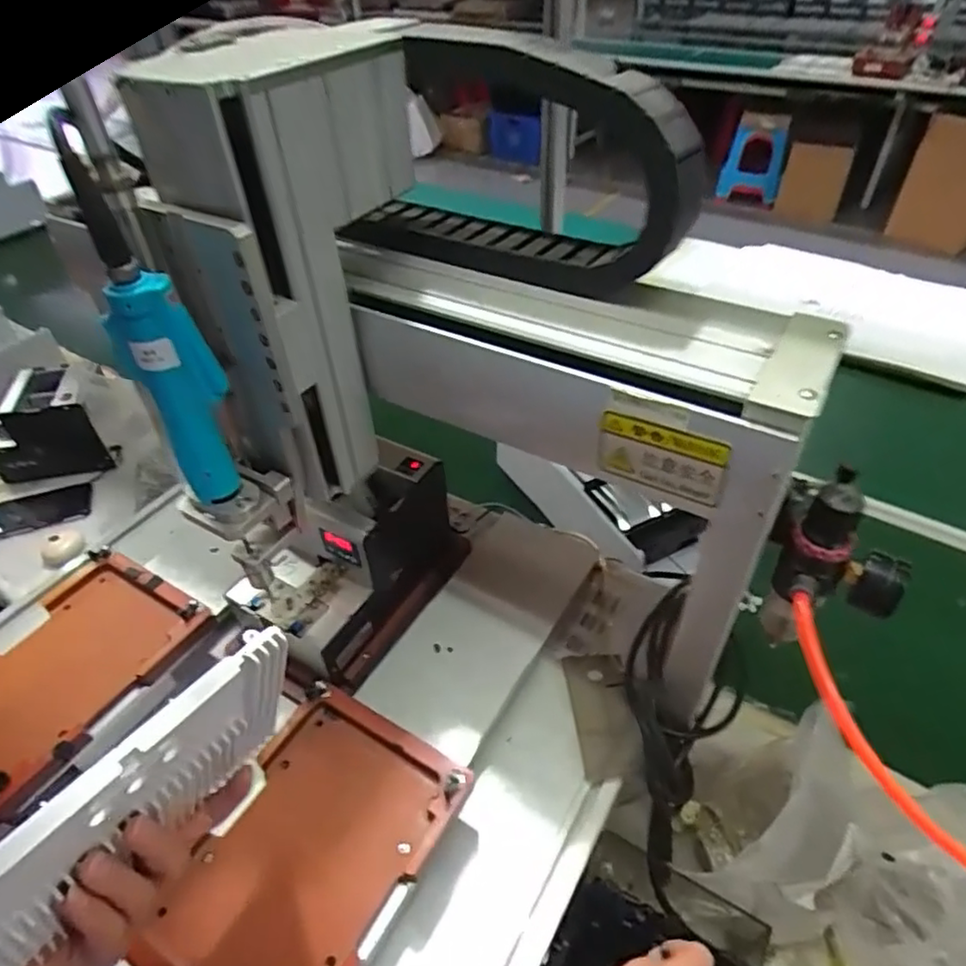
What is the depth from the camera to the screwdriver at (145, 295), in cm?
39.2
